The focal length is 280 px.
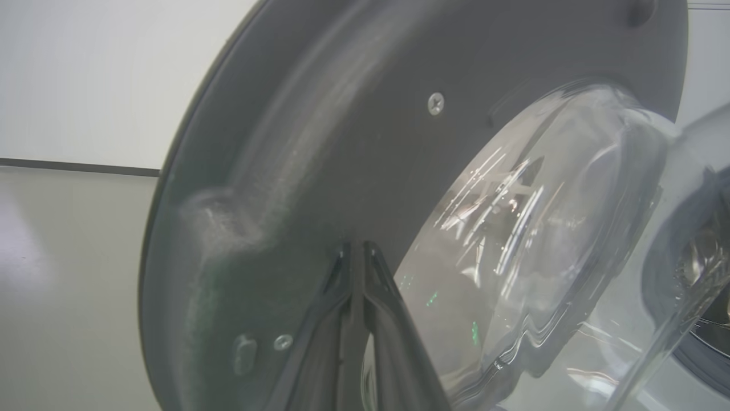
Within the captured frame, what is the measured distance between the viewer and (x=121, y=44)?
0.510 m

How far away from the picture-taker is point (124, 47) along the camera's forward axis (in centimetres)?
51.1
